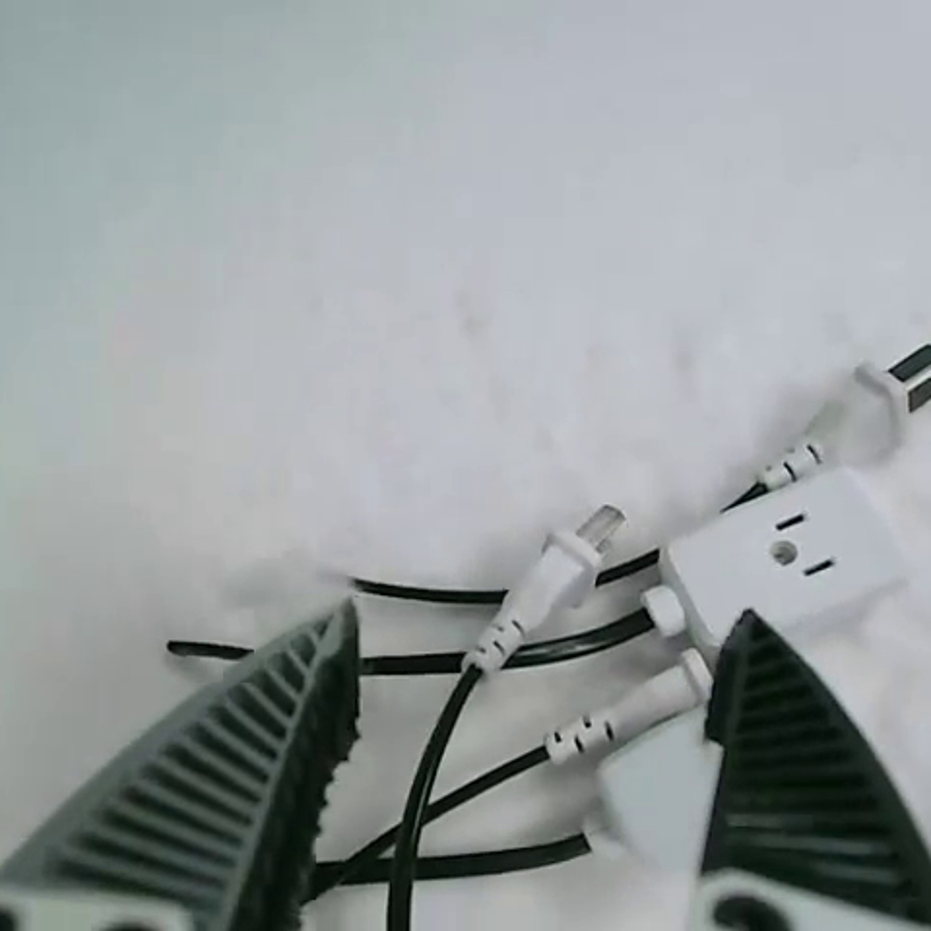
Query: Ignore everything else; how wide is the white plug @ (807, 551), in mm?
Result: 28 mm
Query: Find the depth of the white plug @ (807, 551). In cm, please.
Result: 19.7 cm
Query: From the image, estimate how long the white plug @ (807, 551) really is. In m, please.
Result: 0.055 m
